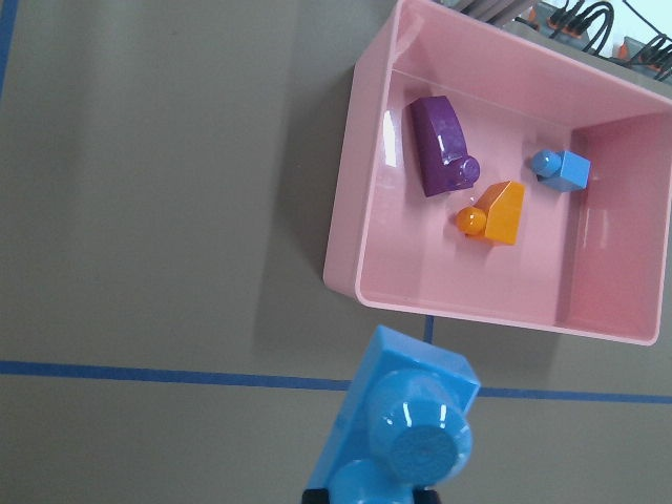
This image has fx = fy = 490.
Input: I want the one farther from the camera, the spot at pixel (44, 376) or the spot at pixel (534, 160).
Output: The spot at pixel (534, 160)
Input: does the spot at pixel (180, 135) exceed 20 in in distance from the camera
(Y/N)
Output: N
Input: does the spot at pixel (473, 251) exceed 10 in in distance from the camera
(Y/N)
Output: Y
